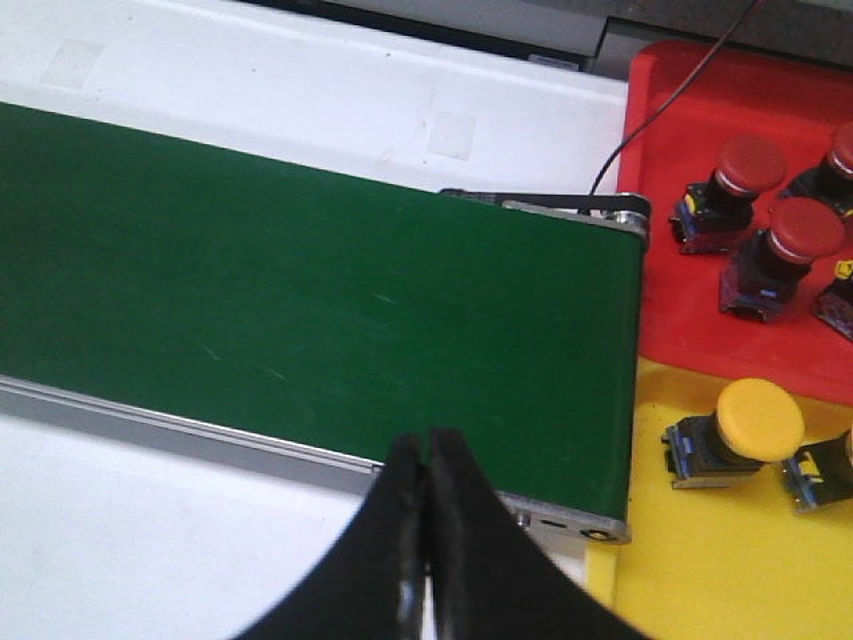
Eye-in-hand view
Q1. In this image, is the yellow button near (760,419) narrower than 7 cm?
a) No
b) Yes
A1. b

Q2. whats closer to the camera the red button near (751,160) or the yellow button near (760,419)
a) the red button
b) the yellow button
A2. b

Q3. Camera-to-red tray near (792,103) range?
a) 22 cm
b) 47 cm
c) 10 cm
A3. b

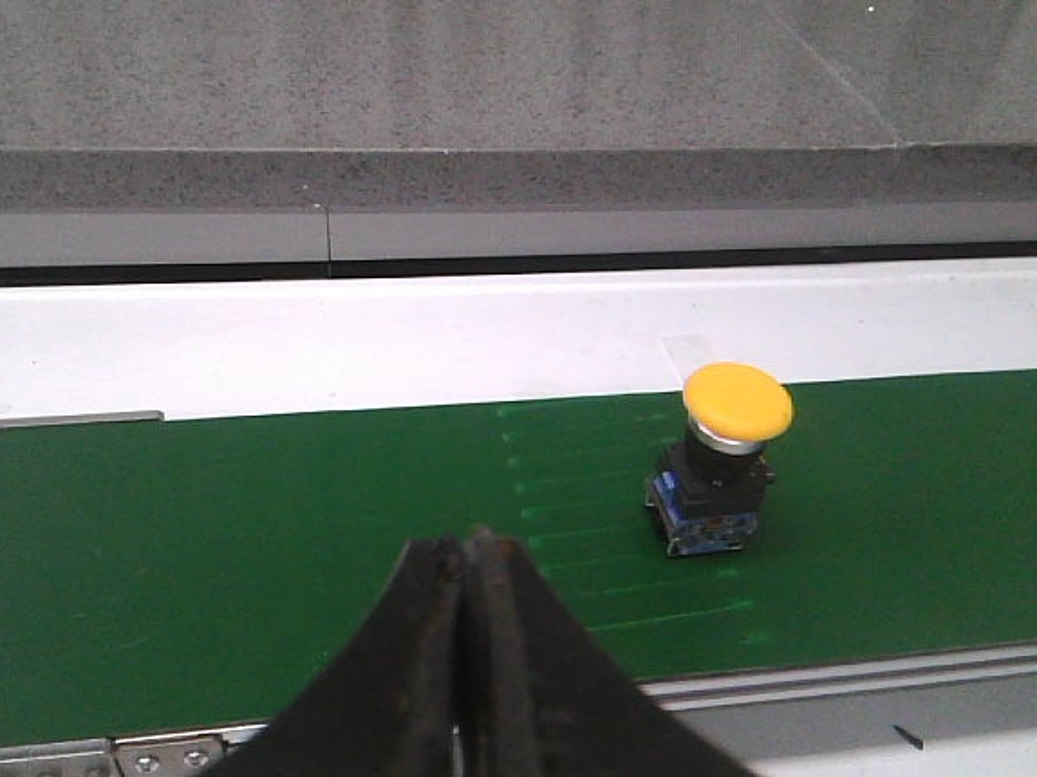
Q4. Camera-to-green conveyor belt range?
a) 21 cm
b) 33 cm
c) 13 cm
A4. b

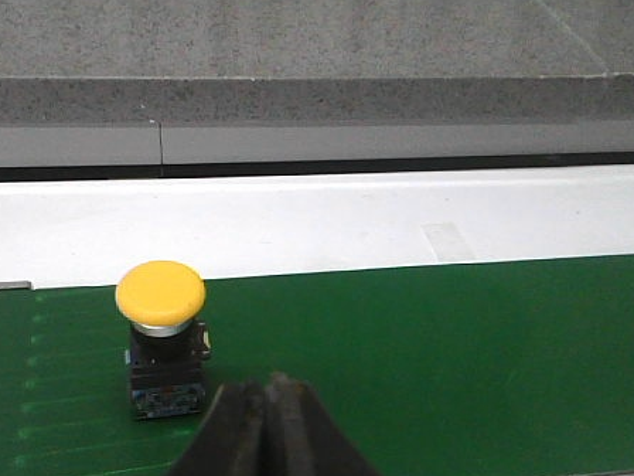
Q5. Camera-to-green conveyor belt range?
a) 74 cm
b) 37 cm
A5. b

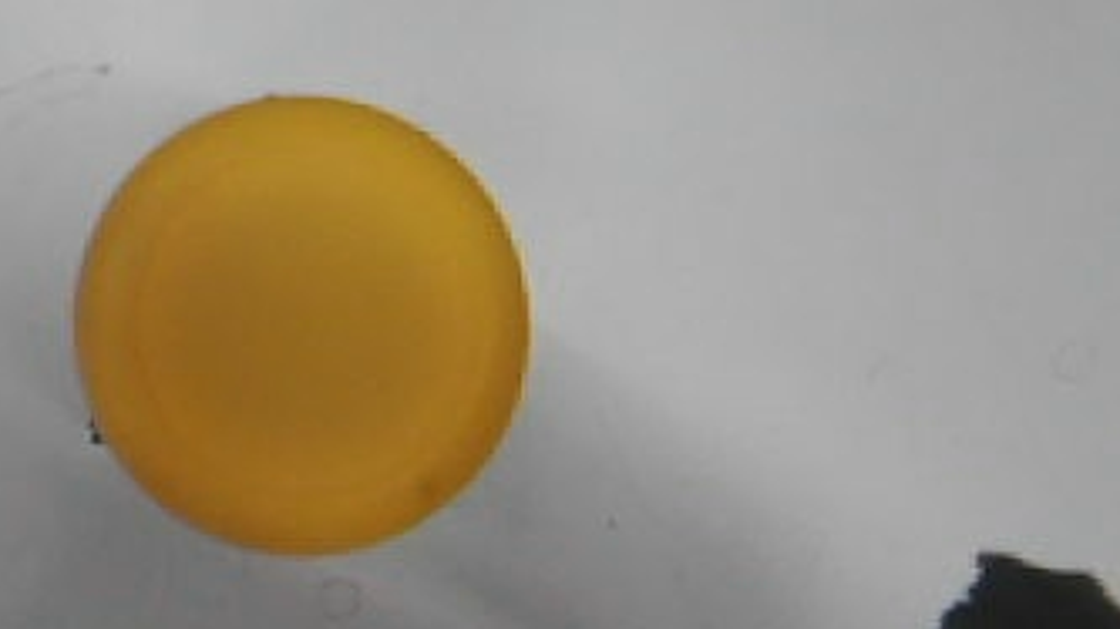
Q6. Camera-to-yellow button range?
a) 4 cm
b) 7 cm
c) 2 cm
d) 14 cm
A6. d

